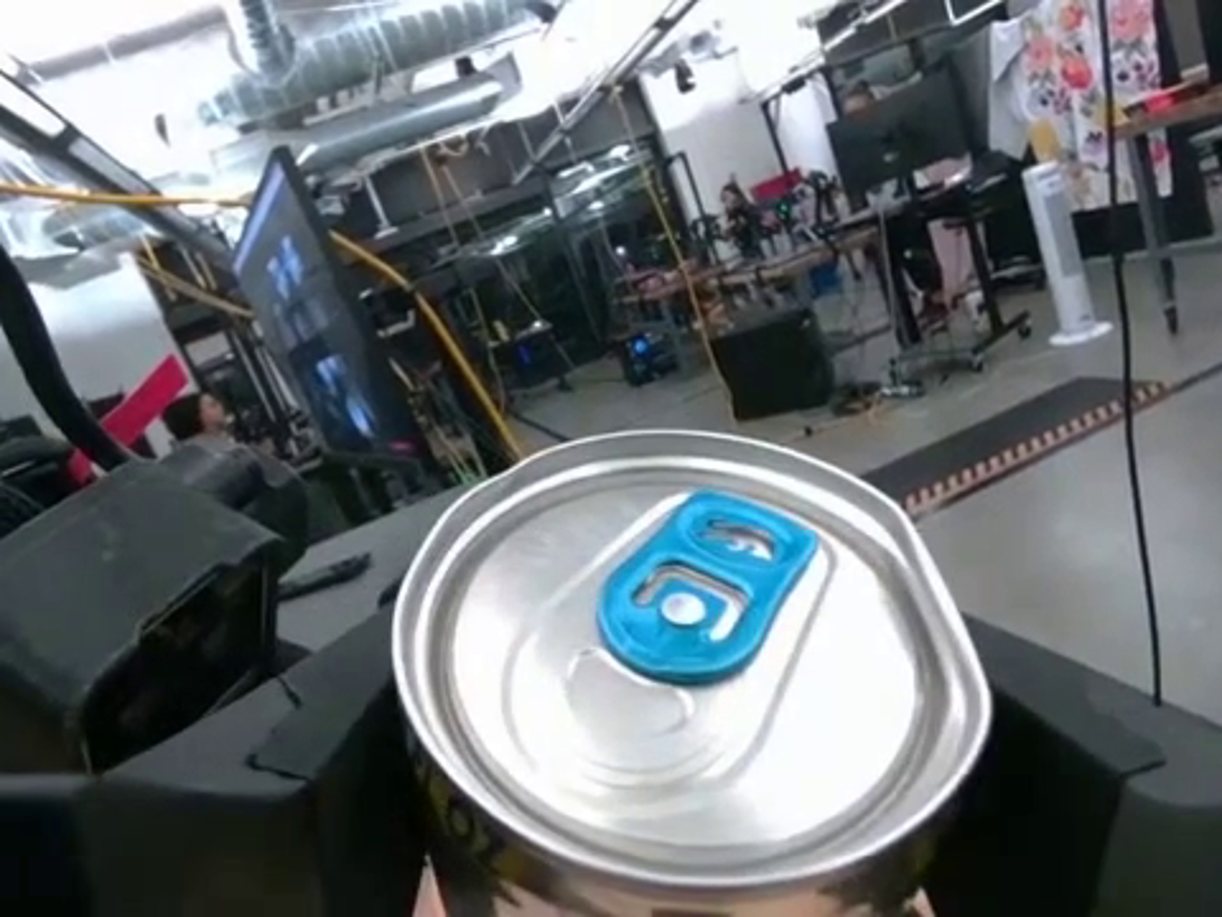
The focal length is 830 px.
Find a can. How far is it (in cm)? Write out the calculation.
Position in the image: (696, 696)
Opposite edges: (395, 673), (981, 673)
Size in the image = 981 - 395 = 586 px
Real size ≈ 5.5 cm
Distance from the camera = focal length · real size / size in the image = 830 · 5.5 / 586 = 7.8 cm
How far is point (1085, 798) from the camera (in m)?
0.062
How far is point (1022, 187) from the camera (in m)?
4.318
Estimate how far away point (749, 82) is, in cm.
534.9
